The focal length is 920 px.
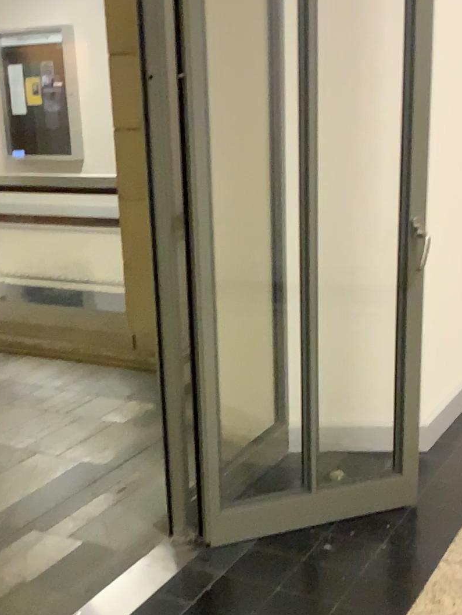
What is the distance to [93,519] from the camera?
3438 mm

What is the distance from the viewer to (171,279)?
9.59ft

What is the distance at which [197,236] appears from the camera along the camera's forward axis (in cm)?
288

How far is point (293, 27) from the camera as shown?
3.41 metres

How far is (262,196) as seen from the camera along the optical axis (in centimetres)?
369

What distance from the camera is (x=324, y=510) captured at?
10.7 ft

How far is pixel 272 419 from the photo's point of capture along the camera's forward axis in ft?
12.7

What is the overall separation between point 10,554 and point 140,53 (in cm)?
174

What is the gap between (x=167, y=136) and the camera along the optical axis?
113 inches

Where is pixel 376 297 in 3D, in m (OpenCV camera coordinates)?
(0.59, -0.04, 3.81)

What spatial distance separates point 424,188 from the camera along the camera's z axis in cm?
312

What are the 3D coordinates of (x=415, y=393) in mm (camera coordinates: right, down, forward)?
(660, 308, 3322)

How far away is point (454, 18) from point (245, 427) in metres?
1.98

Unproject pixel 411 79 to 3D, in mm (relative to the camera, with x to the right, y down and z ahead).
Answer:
(572, -722, 3011)
